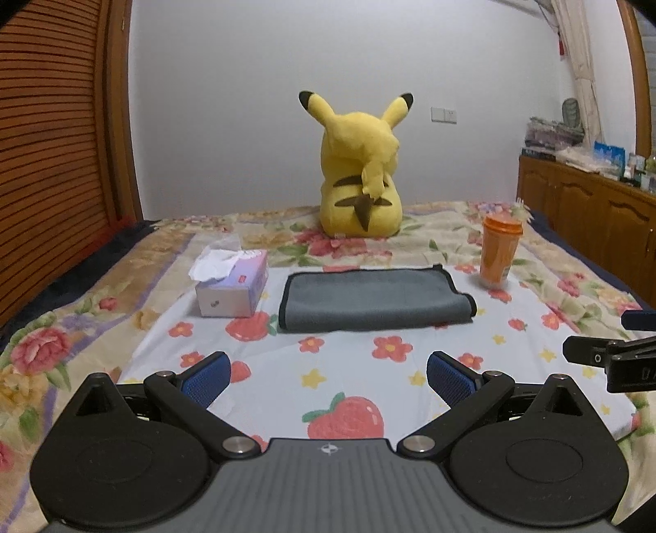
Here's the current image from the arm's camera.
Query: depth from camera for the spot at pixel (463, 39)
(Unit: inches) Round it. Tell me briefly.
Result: Roughly 53 inches from the viewpoint.
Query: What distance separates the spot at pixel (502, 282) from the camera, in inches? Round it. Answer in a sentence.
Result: It's roughly 21 inches from the lens.
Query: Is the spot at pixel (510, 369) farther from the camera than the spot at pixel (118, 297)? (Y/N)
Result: N
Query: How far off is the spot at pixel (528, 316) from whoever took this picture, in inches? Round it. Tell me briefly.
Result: 18 inches.
